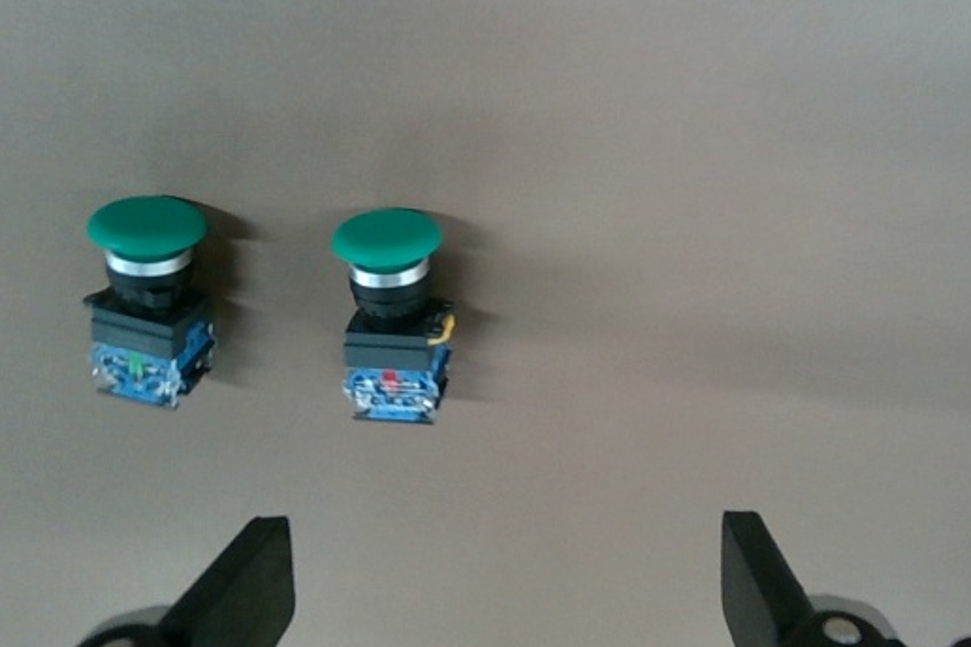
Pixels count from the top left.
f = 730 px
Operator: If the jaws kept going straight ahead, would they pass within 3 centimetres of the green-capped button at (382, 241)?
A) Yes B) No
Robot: B
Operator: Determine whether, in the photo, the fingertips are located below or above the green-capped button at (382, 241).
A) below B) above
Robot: A
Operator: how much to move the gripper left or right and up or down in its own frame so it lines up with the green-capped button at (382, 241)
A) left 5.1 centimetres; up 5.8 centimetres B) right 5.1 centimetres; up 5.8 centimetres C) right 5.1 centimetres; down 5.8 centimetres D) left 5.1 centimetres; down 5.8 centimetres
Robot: A
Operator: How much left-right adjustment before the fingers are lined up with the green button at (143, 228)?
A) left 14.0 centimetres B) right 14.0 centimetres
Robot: A
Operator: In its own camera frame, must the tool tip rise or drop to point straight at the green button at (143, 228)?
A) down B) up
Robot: B
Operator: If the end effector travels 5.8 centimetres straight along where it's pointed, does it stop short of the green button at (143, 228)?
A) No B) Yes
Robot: B
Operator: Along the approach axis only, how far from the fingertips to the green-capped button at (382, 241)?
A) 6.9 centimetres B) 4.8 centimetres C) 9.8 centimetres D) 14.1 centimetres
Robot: C
